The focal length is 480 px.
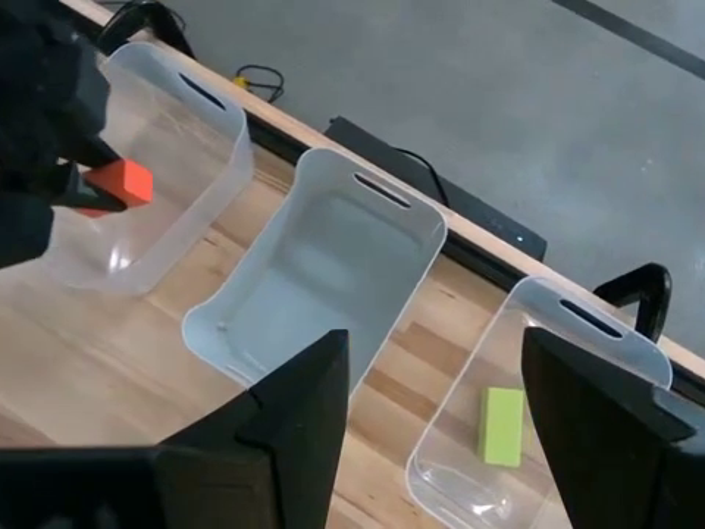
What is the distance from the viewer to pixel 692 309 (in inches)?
50.85

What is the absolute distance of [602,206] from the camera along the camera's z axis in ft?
4.56

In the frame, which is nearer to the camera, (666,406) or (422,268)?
(666,406)

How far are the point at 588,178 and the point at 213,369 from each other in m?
1.35

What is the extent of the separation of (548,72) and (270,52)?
924 mm

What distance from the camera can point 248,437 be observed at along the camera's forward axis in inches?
2.44

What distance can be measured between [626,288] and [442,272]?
0.18 meters

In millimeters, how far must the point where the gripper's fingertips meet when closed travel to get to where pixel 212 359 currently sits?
305

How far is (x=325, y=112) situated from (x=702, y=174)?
1.22 metres

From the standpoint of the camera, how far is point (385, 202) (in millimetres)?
422

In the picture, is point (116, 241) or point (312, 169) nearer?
point (312, 169)

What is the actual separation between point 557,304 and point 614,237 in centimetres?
115.4

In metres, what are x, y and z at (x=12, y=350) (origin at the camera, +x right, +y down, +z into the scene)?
(-0.300, 0.076, 0.448)

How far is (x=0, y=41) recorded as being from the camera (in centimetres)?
29.4

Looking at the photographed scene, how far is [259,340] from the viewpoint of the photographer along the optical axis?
44.1 centimetres

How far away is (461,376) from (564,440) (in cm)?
35.8

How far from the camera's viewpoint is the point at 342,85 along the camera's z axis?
1.55m

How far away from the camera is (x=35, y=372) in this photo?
1.448ft

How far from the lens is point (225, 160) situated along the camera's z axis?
1.628 ft

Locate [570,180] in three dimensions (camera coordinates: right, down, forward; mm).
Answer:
(676, -262, 1418)

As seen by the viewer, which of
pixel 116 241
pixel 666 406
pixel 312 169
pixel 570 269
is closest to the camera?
pixel 666 406

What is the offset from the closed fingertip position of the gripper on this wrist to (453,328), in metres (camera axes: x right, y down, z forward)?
(0.074, 0.041, 0.331)

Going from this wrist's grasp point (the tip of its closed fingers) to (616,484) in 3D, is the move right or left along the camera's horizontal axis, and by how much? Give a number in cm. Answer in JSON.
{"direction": "right", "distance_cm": 1.7}

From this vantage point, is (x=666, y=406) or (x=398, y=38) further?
(x=398, y=38)

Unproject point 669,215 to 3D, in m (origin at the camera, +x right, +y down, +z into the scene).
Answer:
(0.974, -0.152, 1.375)

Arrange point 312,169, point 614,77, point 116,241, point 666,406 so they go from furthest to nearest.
point 614,77, point 116,241, point 312,169, point 666,406

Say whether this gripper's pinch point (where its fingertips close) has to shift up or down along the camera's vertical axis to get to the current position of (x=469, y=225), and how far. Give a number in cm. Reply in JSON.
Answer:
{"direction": "up", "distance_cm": 5.7}
